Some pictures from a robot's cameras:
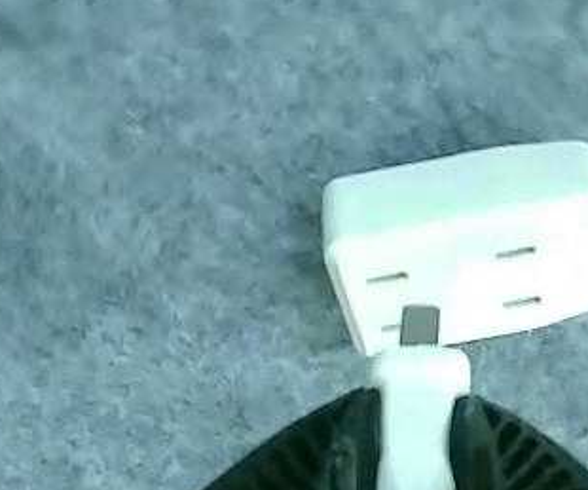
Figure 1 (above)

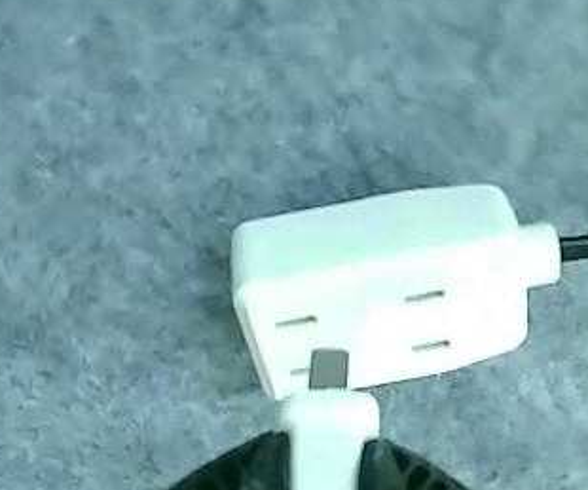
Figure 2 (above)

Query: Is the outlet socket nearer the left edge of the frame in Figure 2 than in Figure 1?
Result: yes
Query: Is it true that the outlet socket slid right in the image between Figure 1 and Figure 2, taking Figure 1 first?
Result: no
